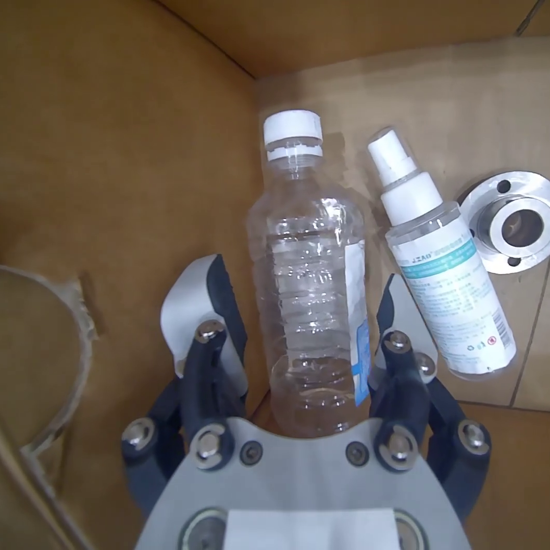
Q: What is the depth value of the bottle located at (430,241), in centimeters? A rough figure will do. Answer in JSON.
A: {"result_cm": 12}
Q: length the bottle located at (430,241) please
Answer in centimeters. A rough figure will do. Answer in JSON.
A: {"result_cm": 14}
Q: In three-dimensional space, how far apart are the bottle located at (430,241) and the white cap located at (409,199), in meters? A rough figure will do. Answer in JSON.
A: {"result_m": 0.02}
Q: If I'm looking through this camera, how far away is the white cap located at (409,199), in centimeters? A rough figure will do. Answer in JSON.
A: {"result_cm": 12}
